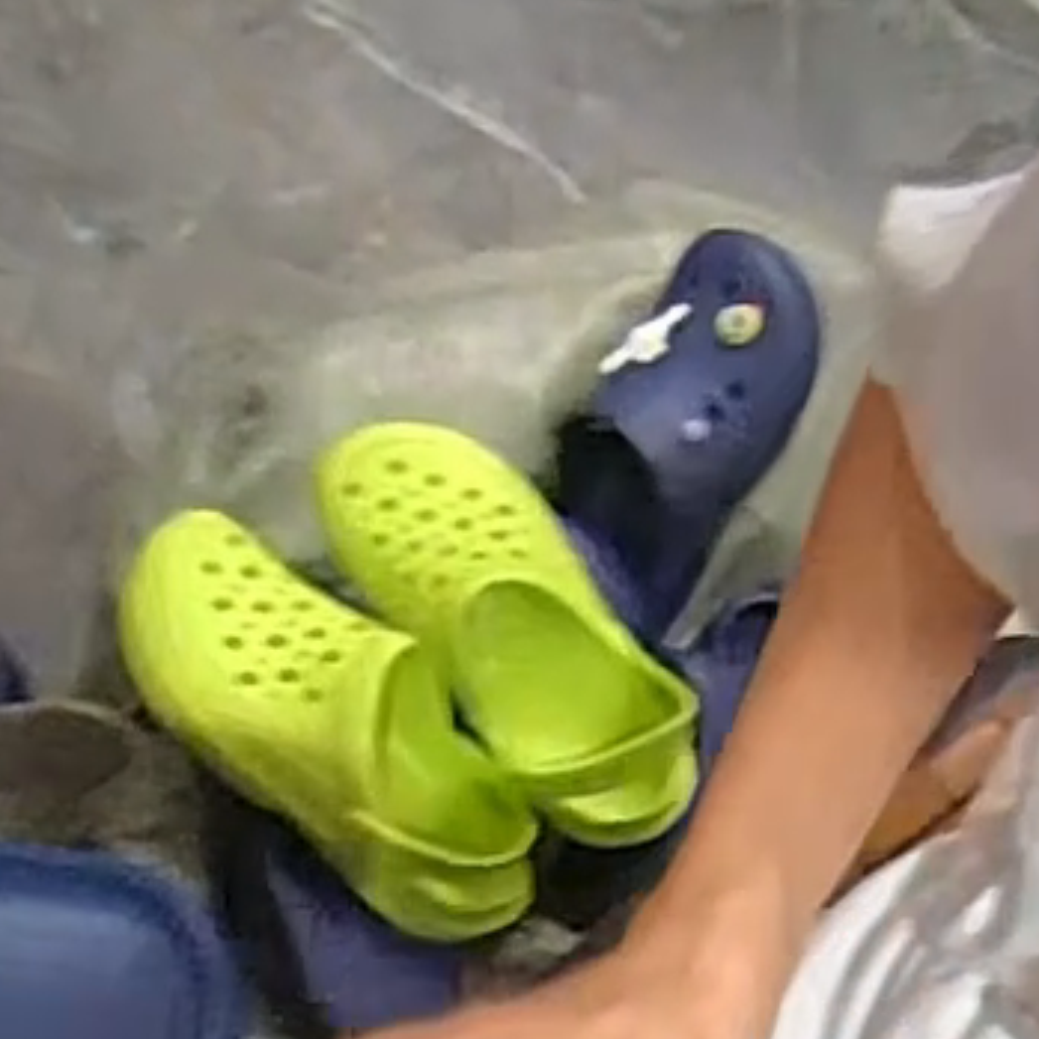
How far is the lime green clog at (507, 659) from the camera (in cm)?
100.2
